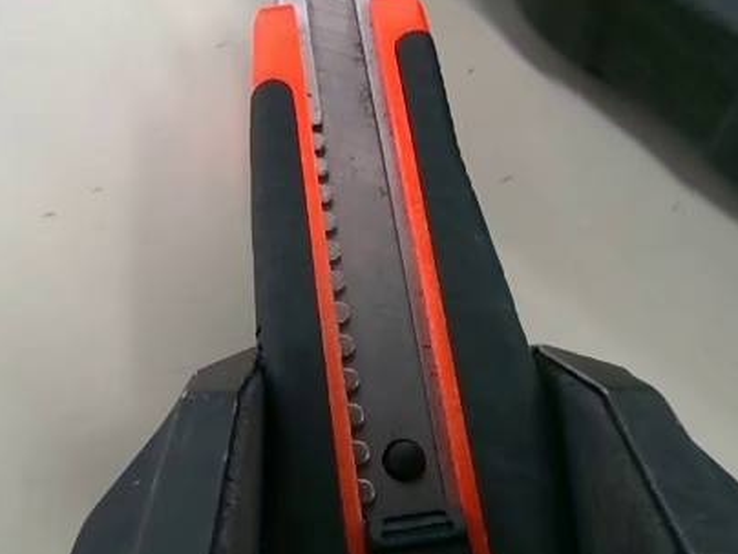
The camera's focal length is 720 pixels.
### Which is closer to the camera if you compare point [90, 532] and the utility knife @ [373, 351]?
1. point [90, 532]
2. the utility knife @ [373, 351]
1

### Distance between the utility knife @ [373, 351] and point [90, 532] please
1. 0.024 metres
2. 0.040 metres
2

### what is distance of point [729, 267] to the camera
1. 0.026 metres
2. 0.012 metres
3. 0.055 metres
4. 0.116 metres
4

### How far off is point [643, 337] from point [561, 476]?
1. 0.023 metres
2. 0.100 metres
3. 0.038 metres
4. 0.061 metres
3

